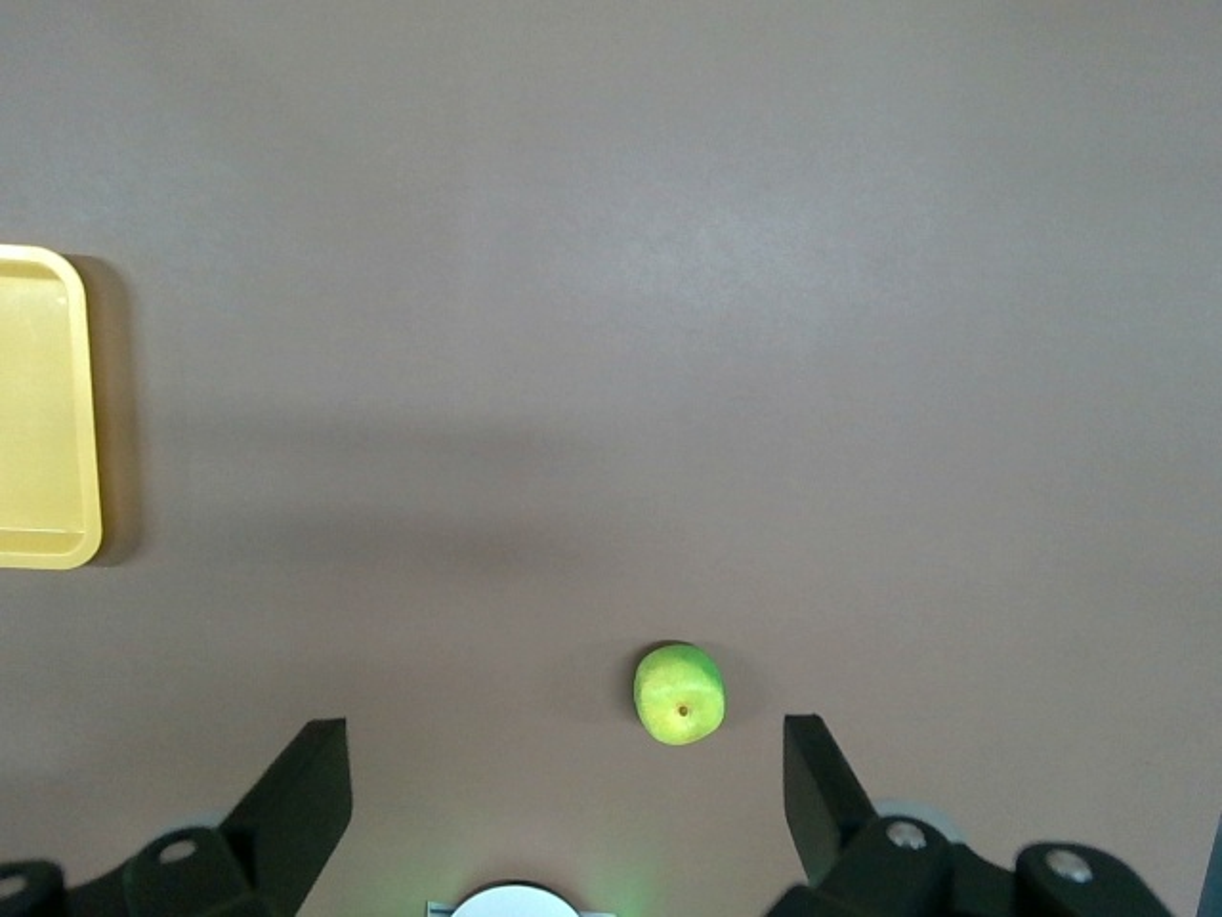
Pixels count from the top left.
(1) Tell me how wide the apple is. Roughly is fine.
Solution: 8 centimeters
(2) How far would I have to move to get from the apple at x=680, y=690 to the tray at x=42, y=411 in a straight line? Roughly is fine.
Solution: 59 centimeters
